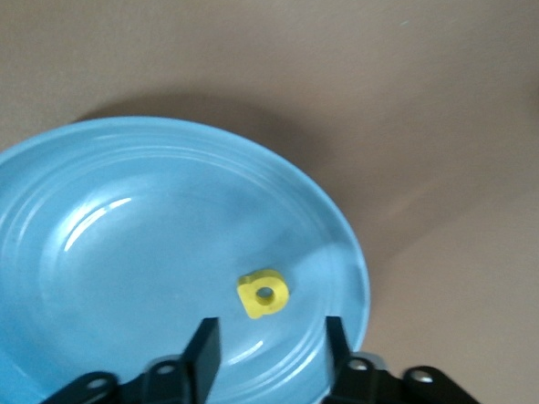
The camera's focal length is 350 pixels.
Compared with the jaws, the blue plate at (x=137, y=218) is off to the left.
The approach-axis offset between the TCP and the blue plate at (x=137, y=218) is 9mm.
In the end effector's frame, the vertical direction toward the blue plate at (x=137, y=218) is up.
